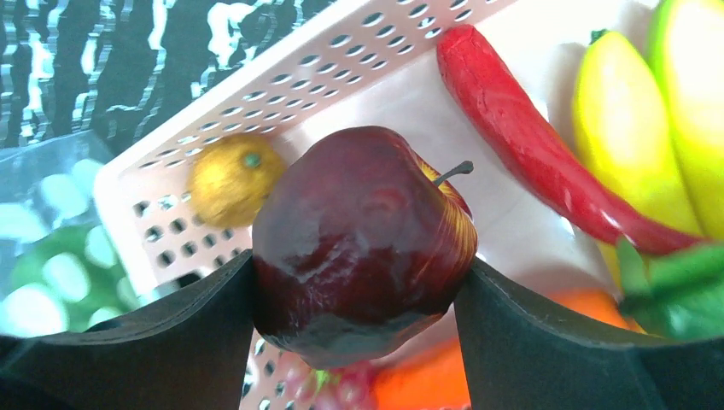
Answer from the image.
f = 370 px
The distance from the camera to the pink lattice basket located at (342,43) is 14.5 cm.
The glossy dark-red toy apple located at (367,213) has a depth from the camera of 10.3 cm.
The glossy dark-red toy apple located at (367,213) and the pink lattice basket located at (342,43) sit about 7.9 cm from each other.
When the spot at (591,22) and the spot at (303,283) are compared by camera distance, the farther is the spot at (591,22).
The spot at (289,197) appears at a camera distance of 11.4 cm.
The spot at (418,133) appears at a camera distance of 20.5 cm.
